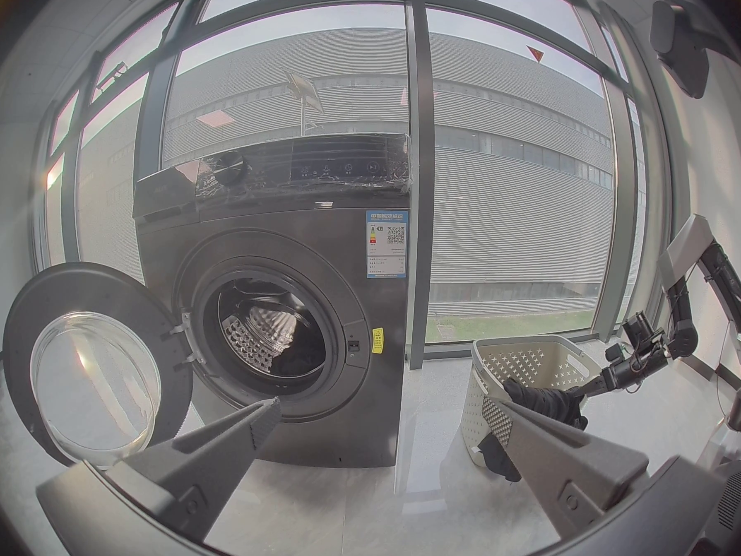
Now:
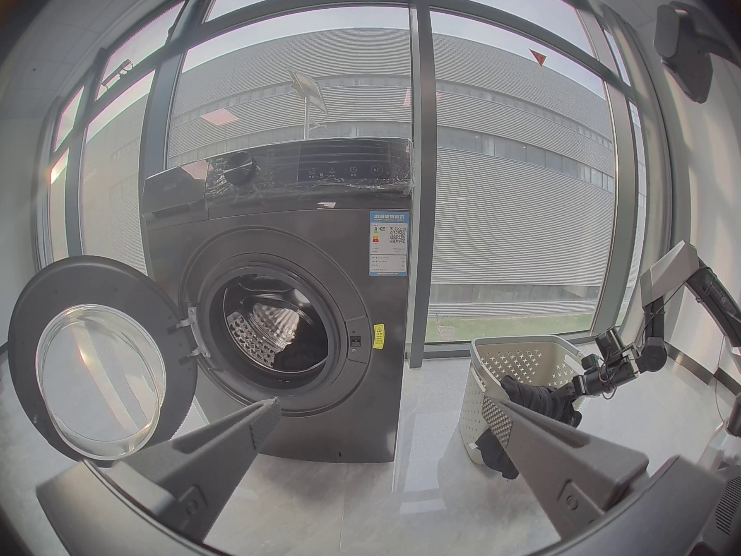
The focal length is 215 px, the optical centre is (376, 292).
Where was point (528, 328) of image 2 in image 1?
[528, 327]
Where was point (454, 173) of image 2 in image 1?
[452, 172]
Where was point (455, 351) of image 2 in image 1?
[456, 352]
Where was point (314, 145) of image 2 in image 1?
[308, 143]
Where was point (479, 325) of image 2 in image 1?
[479, 324]
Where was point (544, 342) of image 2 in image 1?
[546, 342]
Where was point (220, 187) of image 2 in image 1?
[211, 188]
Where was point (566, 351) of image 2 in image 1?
[568, 350]
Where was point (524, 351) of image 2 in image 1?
[526, 351]
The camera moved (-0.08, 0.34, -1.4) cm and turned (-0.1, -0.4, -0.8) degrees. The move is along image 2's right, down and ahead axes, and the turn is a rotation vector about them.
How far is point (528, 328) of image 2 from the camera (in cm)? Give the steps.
Same point in image 1: (528, 327)
Lens distortion: too large to triangulate
Depth ≈ 118.2 cm
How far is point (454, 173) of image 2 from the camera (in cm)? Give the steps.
Same point in image 1: (452, 172)
Lens distortion: too large to triangulate
Depth ≈ 88.6 cm
